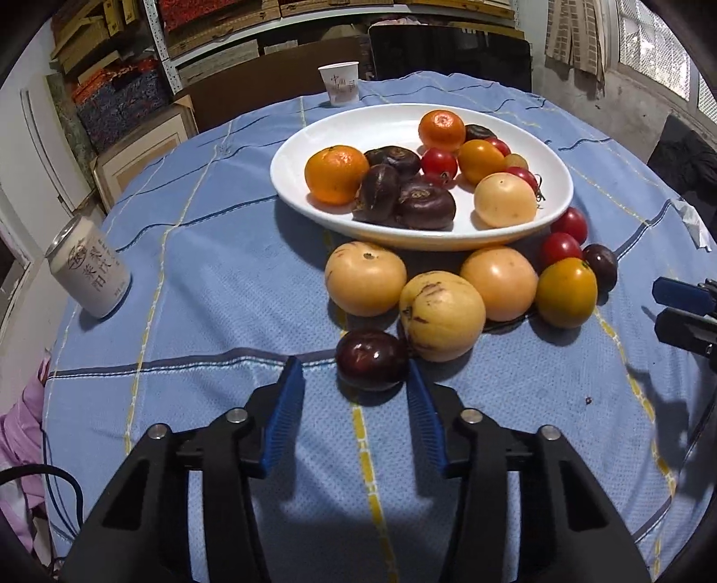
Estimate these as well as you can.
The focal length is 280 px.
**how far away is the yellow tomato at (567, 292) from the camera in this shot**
That's 10.5 cm.

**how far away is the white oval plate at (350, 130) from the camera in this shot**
That's 26.6 cm.

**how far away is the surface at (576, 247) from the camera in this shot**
That's 12.5 cm.

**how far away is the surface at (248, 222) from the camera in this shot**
That's 22.0 cm.

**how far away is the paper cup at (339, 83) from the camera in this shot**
That's 37.5 cm.

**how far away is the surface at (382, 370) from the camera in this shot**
That's 10.7 cm.

